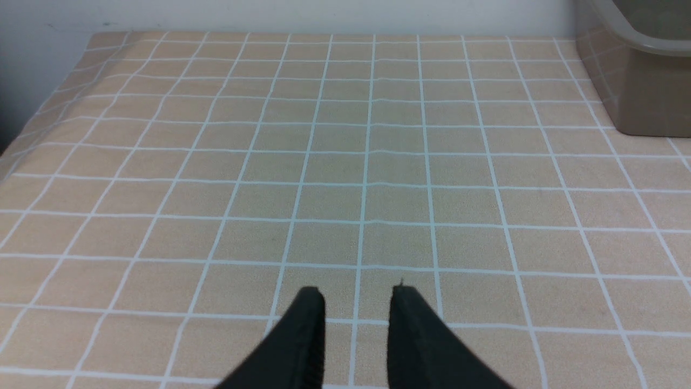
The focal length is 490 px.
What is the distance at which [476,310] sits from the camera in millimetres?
278

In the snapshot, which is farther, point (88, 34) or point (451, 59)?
point (88, 34)

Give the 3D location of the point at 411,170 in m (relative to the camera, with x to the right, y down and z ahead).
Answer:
(0.049, -0.023, 0.371)

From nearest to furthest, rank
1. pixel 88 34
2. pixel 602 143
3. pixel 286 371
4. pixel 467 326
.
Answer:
pixel 286 371, pixel 467 326, pixel 602 143, pixel 88 34

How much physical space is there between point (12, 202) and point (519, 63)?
17.99 inches

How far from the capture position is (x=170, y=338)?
0.270 m

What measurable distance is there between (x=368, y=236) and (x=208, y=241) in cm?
10.6

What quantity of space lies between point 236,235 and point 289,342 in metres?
0.247

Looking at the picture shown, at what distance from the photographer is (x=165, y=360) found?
0.851ft

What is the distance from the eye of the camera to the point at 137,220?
1.111 feet

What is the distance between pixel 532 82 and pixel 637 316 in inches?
10.22

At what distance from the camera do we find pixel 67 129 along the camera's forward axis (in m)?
0.422

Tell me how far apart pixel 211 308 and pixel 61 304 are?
0.089m

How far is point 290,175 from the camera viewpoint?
1.216ft

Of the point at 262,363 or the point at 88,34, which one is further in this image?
the point at 88,34

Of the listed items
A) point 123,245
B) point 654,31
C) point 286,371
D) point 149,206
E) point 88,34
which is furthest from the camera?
point 88,34

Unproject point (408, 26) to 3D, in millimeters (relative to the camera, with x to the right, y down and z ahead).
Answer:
(69, -196, 551)

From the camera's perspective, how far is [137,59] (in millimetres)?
516

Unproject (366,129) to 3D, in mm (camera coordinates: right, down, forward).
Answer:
(16, -61, 413)

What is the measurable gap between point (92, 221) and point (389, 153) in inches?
8.73

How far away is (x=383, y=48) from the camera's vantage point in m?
0.525

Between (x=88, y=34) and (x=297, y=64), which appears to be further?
(x=88, y=34)

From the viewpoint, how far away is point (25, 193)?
36.1 centimetres
